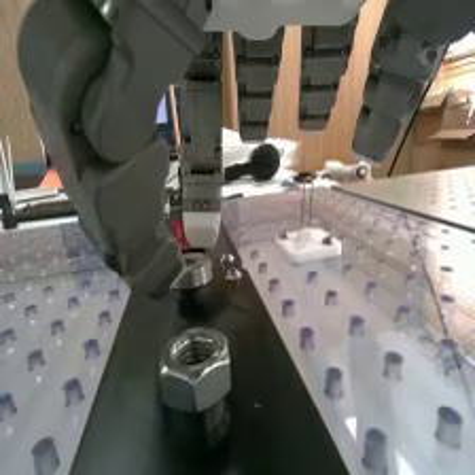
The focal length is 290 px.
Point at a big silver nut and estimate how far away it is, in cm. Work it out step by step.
Pixel: (196, 367)
Edges: (160, 371), (230, 371)
Span in pixels = 230 − 160 = 70 px
Real span ≈ 1.8 cm
Distance = focal length × real span ÷ span in pixels = 290 × 1.8 ÷ 70 = 7.5 cm
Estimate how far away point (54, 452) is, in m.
0.09
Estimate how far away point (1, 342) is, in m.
0.15
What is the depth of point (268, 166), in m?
1.00
